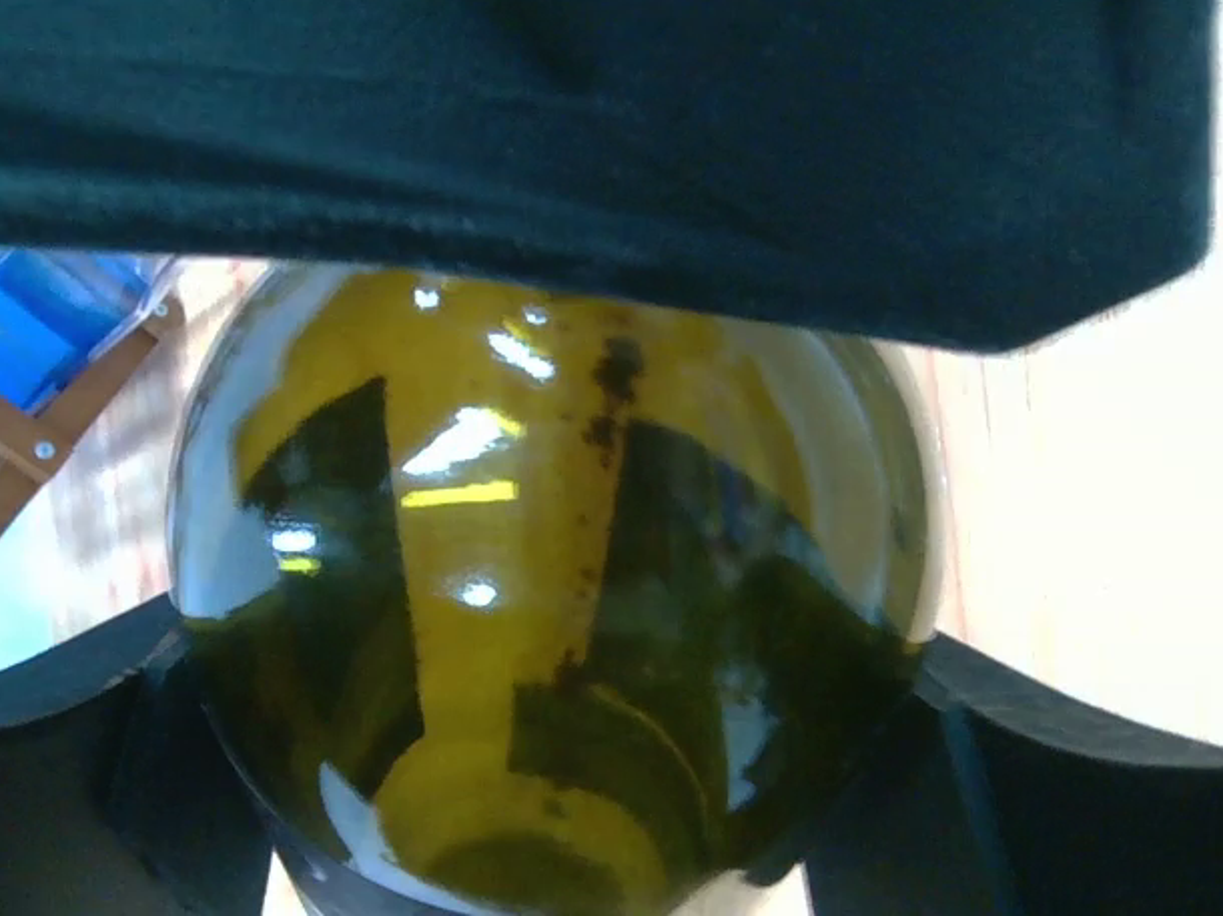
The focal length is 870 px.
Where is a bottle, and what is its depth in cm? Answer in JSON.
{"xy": [552, 510], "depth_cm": 7.2}
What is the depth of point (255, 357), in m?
0.082
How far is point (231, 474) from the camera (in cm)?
8.1
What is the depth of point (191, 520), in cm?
8.6
